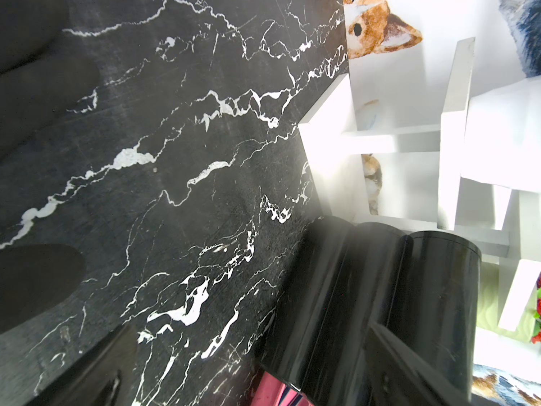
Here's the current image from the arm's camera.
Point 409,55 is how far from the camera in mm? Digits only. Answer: 408
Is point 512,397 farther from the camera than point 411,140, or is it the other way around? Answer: point 512,397
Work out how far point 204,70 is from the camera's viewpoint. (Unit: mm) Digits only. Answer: 195
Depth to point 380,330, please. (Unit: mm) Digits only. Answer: 91
